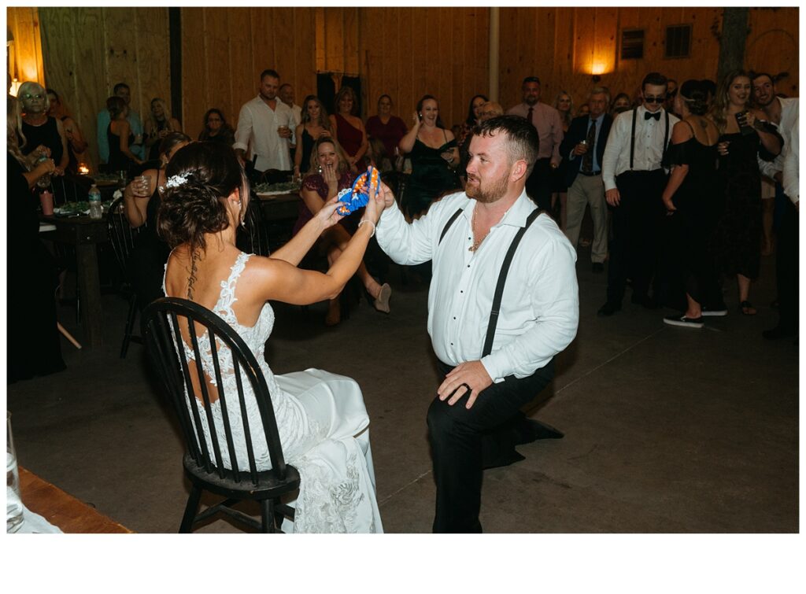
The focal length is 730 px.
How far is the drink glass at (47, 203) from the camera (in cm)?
438.7
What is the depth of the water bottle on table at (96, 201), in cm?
430.1
